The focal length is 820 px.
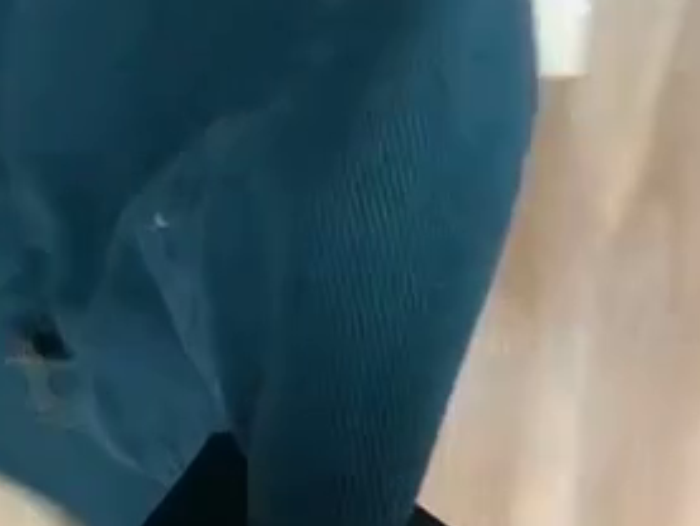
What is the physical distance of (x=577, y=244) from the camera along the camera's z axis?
195 millimetres

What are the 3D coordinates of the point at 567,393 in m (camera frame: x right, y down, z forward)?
(0.049, 0.031, 0.199)

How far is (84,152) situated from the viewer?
20.7 centimetres

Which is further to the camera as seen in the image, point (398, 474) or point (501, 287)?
point (501, 287)

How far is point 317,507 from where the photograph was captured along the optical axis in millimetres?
77

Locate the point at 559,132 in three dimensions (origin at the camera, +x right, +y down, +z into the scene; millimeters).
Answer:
(45, -28, 193)

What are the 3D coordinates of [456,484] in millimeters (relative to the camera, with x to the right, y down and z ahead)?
(26, 55, 207)

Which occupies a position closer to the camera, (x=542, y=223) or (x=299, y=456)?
(x=299, y=456)

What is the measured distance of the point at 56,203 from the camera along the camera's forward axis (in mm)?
209

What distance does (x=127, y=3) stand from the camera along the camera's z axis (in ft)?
0.659

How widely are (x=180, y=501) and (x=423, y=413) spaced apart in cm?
2.5

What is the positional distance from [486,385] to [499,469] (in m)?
0.021

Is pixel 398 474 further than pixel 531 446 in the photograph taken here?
No

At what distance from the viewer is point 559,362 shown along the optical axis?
19.9 centimetres

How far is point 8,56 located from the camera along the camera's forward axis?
0.682 ft

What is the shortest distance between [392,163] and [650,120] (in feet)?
0.404

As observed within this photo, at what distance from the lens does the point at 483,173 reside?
3.38 inches

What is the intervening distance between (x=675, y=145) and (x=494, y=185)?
0.117 metres

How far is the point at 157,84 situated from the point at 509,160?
135 mm

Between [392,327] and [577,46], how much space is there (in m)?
0.129

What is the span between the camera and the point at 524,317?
0.653 ft
